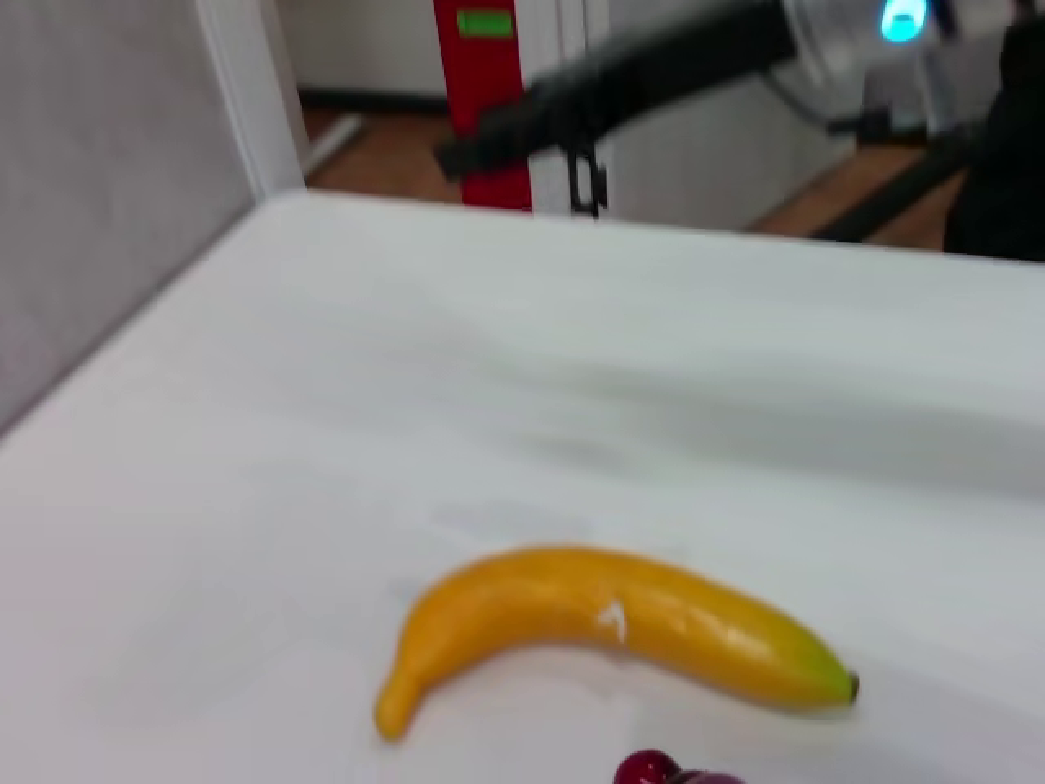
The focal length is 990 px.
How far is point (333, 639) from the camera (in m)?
0.493
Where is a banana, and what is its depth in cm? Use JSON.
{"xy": [611, 600], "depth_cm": 44.4}
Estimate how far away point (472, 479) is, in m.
0.567
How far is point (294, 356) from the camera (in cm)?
67.4
